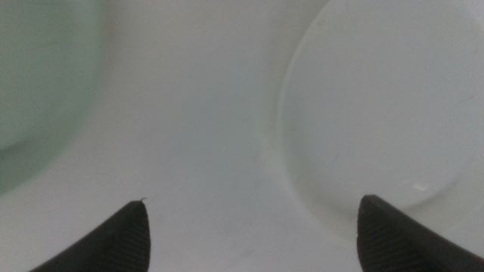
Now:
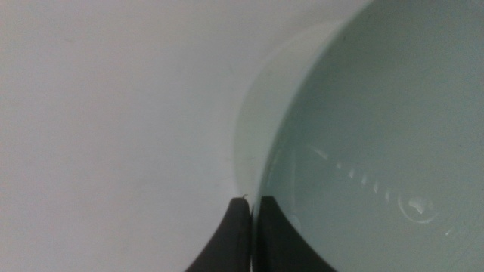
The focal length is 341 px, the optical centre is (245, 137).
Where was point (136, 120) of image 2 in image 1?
[165, 76]
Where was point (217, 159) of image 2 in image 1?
[259, 124]
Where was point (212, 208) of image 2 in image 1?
[251, 179]
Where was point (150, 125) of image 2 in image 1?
[181, 82]
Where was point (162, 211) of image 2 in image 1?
[196, 183]
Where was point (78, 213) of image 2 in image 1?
[99, 186]
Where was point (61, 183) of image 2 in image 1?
[77, 152]
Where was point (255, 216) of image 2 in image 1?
on the gripper
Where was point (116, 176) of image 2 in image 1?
[142, 144]
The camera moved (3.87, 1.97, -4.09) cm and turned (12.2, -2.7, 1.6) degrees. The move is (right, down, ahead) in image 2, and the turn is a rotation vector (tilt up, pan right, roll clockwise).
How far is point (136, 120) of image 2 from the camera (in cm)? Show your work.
Same point in image 1: (165, 76)
Lens distortion: small
Without the rotation = (165, 76) rotated by (-12.2, 2.7, -1.6) degrees = (182, 151)
Shift in x = 182 - 136 = 46 px
Pixels from centre = 182 - 245 = -63 px
Depth = (focal length · move right - pixels from centre · move ahead) / shift = (341 · 3.87 - (-63) · (-4.09)) / 46 = (1319.67 - 257.67) / 46 = 1062 / 46 = 23.1 cm
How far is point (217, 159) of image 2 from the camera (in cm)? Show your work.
Same point in image 1: (259, 124)
Lens distortion: small
Without the rotation = (259, 124) rotated by (-12.2, 2.7, -1.6) degrees = (276, 197)
Shift in x = 276 - 217 = 59 px
Pixels from centre = 276 - 245 = 31 px
Depth = (focal length · move right - pixels from centre · move ahead) / shift = (341 · 3.87 - 31 · (-4.09)) / 59 = (1319.67 - (-126.79)) / 59 = 1446.46 / 59 = 24.5 cm
